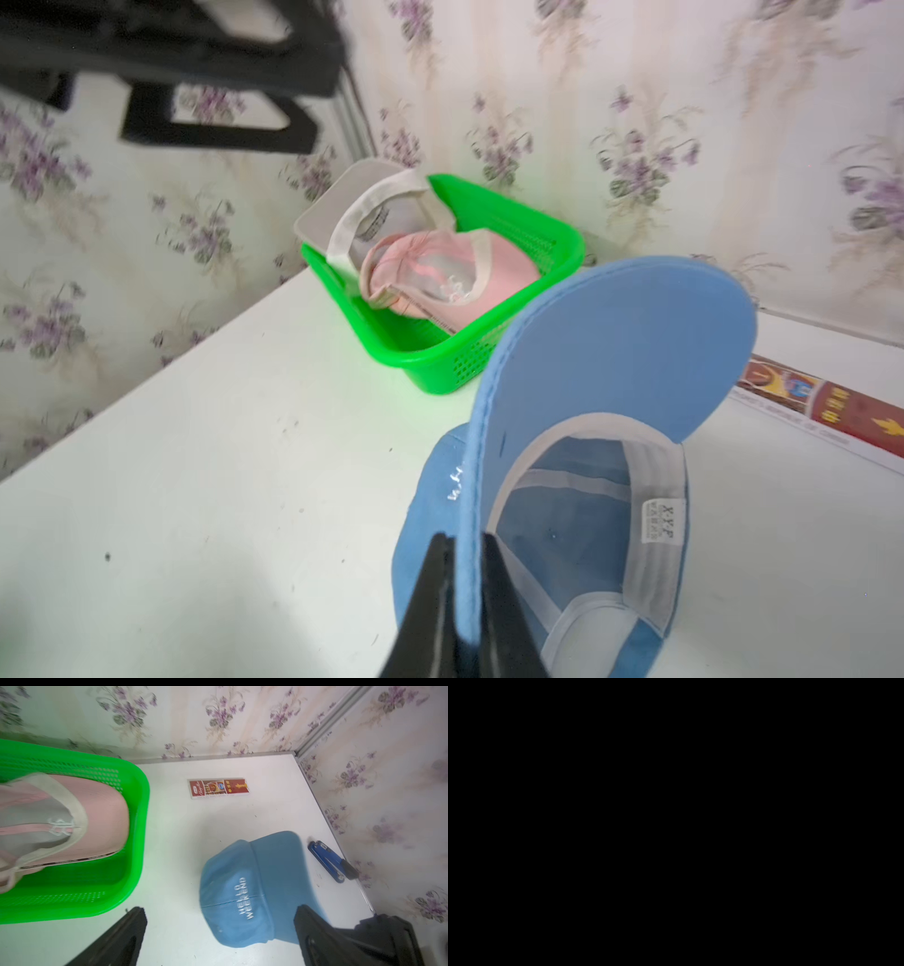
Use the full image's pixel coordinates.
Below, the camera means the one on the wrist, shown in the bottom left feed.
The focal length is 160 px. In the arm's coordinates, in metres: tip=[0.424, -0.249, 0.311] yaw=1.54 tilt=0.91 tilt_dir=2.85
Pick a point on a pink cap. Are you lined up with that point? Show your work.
Pink cap: at (72, 821)
Where the gripper would land if lowered straight down: (179, 899)
Error right in the picture ≈ -0.232 m
Error up in the picture ≈ 0.140 m
Picture right, in the arm's axes = (cos(yaw), sin(yaw)) = (cos(1.54), sin(1.54)) = (0.031, 1.000)
Picture up, in the arm's axes = (-sin(yaw), cos(yaw)) = (-1.000, 0.031)
Move = error right × picture right + error up × picture up = -0.232 × (0.031, 1.000) + 0.140 × (-1.000, 0.031) = (-0.147, -0.228) m
Target = tip + move = (0.424, -0.249) + (-0.147, -0.228) = (0.277, -0.477) m
Distance to move = √((-0.147)² + (-0.228)²) = 0.271 m
Lined up (within 0.02 m)? 0.271 ≥ 0.02, so no
